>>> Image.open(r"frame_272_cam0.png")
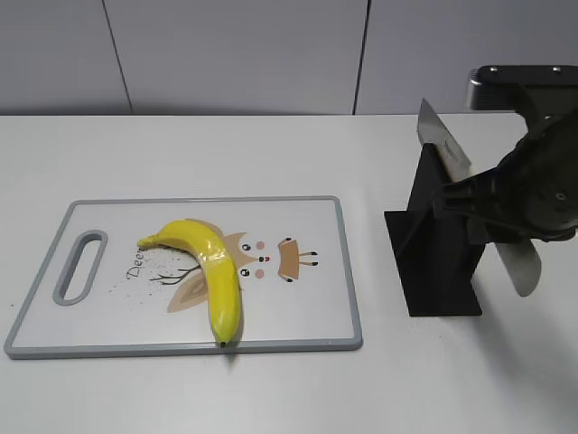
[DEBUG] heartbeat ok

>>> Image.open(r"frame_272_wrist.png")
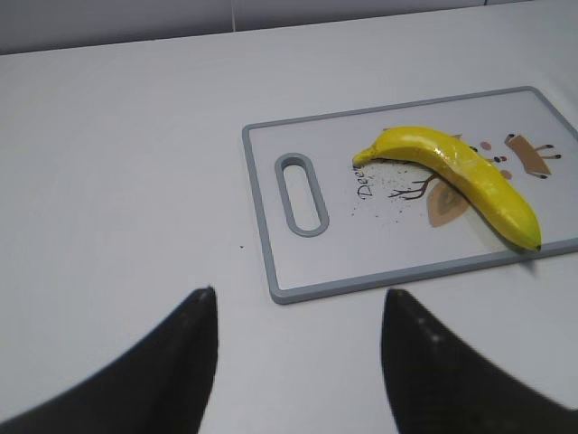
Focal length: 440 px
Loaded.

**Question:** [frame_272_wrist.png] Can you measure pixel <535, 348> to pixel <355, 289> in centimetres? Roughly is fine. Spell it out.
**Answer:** fourteen centimetres

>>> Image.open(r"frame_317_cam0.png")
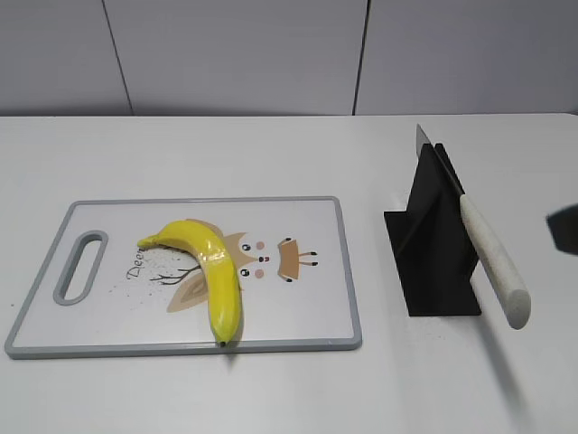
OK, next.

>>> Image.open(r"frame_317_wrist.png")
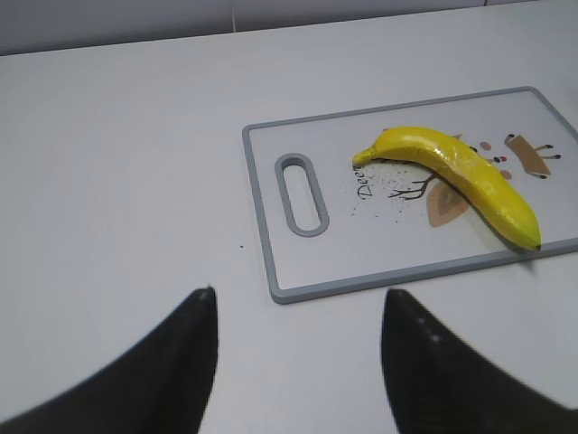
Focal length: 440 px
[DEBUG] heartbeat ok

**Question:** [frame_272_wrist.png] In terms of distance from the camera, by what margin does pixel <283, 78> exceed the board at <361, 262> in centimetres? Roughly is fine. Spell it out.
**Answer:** nineteen centimetres

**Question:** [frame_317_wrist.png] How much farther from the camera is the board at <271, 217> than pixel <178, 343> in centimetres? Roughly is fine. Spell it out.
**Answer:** thirty-four centimetres

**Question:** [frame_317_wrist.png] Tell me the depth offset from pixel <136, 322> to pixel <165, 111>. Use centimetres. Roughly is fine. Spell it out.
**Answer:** eighteen centimetres

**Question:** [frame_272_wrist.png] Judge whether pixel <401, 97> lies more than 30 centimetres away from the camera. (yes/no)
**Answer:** yes

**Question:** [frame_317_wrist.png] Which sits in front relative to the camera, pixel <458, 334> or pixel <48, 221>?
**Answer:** pixel <458, 334>

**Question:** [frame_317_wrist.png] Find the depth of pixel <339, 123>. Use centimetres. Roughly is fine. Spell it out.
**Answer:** fifty-one centimetres

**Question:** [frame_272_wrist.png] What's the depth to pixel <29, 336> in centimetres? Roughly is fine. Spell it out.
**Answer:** thirty-six centimetres

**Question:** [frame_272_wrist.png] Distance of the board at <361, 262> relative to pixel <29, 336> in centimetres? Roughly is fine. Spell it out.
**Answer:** twenty-eight centimetres

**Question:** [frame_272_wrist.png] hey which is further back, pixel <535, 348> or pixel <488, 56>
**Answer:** pixel <488, 56>

